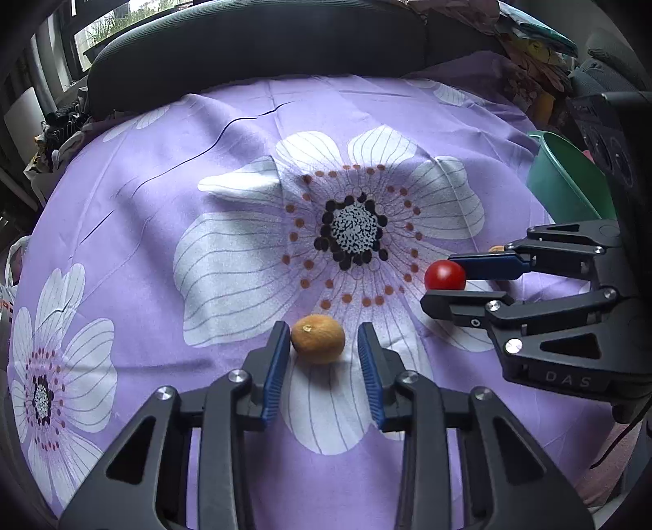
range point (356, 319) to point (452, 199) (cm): 11.8
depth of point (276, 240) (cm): 14.8
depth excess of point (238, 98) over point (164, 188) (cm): 11.3
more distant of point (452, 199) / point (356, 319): point (452, 199)
